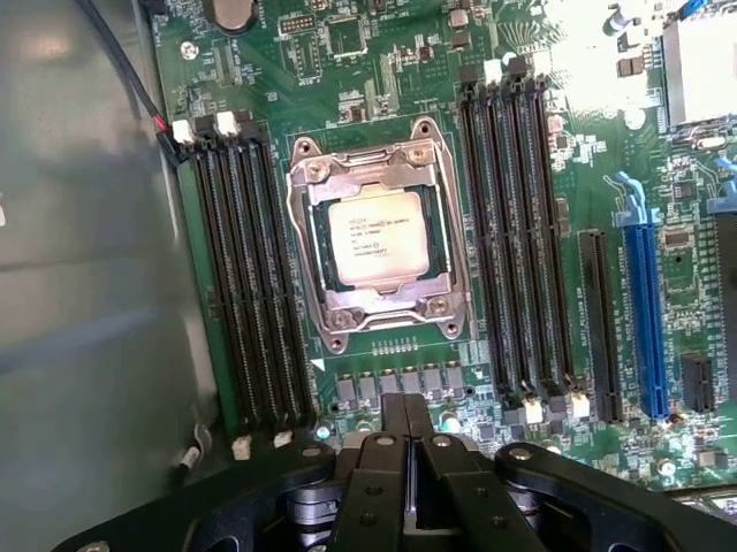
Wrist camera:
Query: How far into the scene is the spot at pixel (622, 396), counting from the camera? Report lengths in mm.
Result: 214
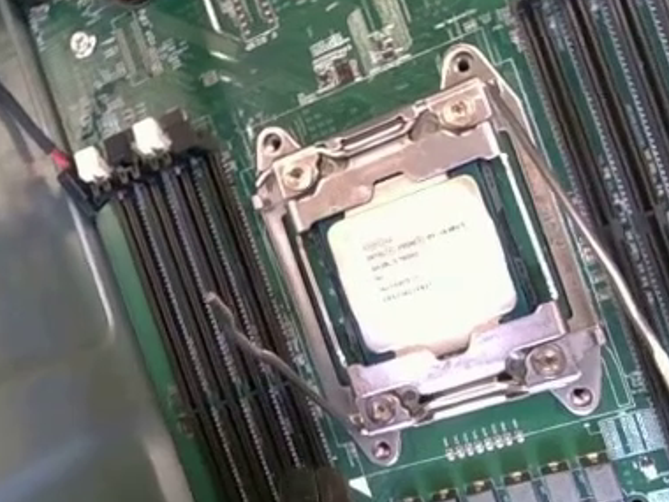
Query: How far into the scene is the spot at pixel (634, 381), counting from the camera? Report lengths in mm.
Result: 187
